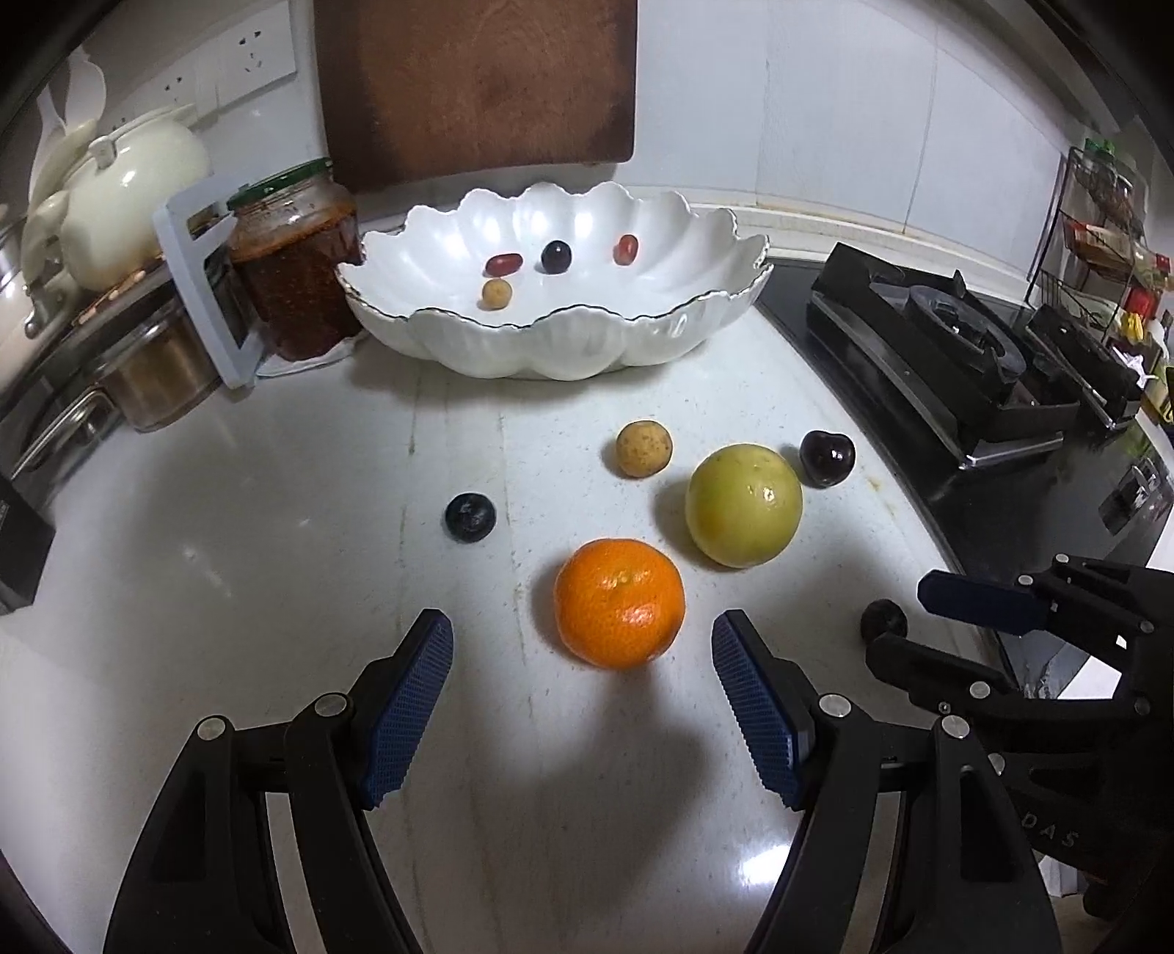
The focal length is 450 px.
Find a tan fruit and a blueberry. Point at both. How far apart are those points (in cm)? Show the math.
Tan fruit: at (643, 448), depth ≈ 19.5 cm
Blueberry: at (469, 516), depth ≈ 18.4 cm
Gap in the image plane ≈ 7.9 cm
Depth gap = 19.5 − 18.4 = 1.1 cm
Straight-line distance = √(gap in the image plane² + depth gap²) = √(7.9² + 1.1²) = 8.0 cm
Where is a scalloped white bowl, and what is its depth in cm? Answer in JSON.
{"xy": [558, 345], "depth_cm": 19.1}
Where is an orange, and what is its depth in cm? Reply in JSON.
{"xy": [619, 613], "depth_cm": 13.4}
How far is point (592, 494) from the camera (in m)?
0.205
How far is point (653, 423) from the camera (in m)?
0.202
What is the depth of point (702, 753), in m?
0.133
